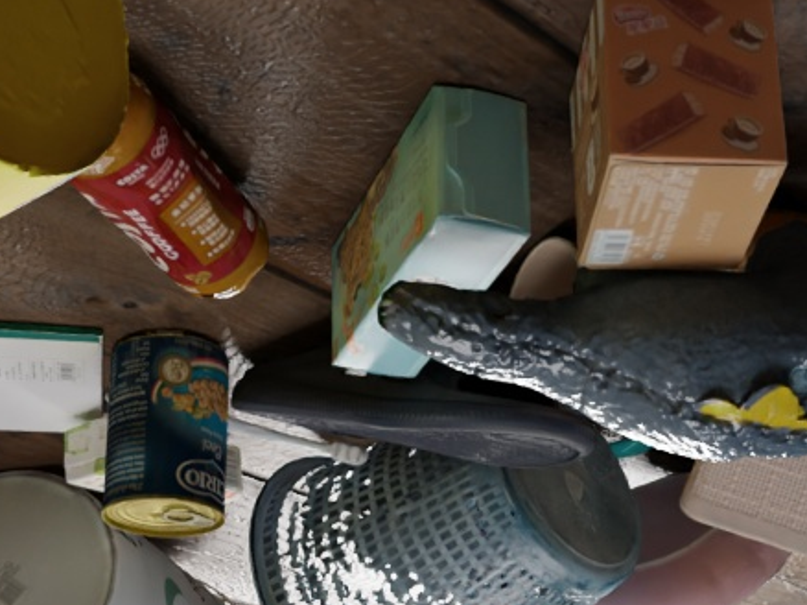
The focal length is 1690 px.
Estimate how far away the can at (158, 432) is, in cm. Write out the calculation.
Opposite edges: (168, 329), (164, 537)
Actual span: about 13.0 cm
Span in pixels = sqrt((168 - 164)^2 + (537 - 329)^2) = 208 px
Depth = focal length * actual span / span in pixels = 1690 * 13.0 / 208 = 105.6 cm
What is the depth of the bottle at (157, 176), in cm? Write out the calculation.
Opposite edges: (116, 136), (258, 273)
Actual span: about 9.5 cm
Span in pixels = sqrt((258 - 116)^2 + (273 - 136)^2) = 197 px
Depth = focal length * actual span / span in pixels = 1690 * 9.5 / 197 = 81.5 cm
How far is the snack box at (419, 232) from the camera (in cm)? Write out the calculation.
Opposite edges: (516, 101), (349, 372)
Actual span: about 16.3 cm
Span in pixels = sqrt((516 - 349)^2 + (372 - 101)^2) = 318 px
Depth = focal length * actual span / span in pixels = 1690 * 16.3 / 318 = 86.6 cm
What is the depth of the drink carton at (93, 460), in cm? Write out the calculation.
Opposite edges: (63, 450), (242, 459)
Actual span: about 12.3 cm
Span in pixels = sqrt((242 - 63)^2 + (459 - 450)^2) = 179 px
Depth = focal length * actual span / span in pixels = 1690 * 12.3 / 179 = 116.1 cm
